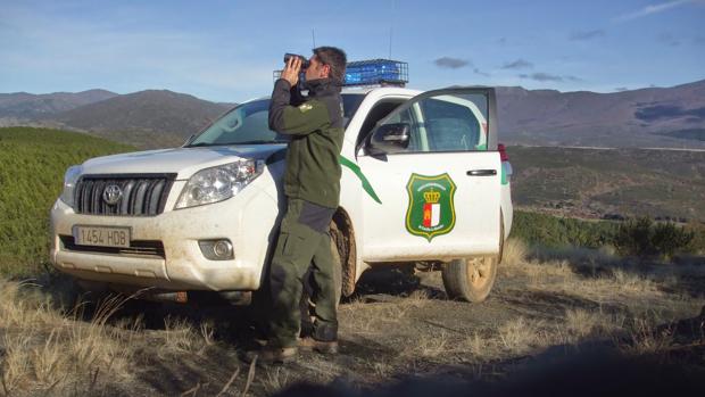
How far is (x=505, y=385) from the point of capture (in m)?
3.12

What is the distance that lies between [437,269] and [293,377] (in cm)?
274

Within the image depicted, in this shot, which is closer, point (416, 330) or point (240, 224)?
point (240, 224)

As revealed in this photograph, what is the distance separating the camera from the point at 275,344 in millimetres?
4656

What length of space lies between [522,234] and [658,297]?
1263cm

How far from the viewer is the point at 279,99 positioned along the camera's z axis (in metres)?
4.71

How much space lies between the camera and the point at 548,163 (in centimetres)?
6712

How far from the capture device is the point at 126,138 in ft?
135

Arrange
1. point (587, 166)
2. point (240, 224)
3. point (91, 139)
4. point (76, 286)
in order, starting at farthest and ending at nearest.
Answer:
point (587, 166) → point (91, 139) → point (76, 286) → point (240, 224)

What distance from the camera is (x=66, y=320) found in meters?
5.70

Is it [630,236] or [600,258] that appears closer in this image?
[600,258]

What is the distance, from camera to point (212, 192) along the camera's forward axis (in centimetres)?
477

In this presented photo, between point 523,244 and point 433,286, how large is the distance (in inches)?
185

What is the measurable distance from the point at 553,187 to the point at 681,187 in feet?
30.0

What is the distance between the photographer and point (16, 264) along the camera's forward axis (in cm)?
855

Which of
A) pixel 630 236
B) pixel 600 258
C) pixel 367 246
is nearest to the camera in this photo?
pixel 367 246

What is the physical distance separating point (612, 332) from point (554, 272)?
15.8 feet

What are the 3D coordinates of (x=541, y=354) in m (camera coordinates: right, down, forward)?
(1.01, 0.83, 4.22)

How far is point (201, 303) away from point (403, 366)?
1.33 m

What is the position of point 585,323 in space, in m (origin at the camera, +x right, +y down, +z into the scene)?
(1.69, 0.91, 5.73)

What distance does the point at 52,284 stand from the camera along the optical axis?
7258 millimetres

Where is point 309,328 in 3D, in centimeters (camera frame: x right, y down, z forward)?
(-30, 90, 545)

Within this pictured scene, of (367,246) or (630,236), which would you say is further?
(630,236)
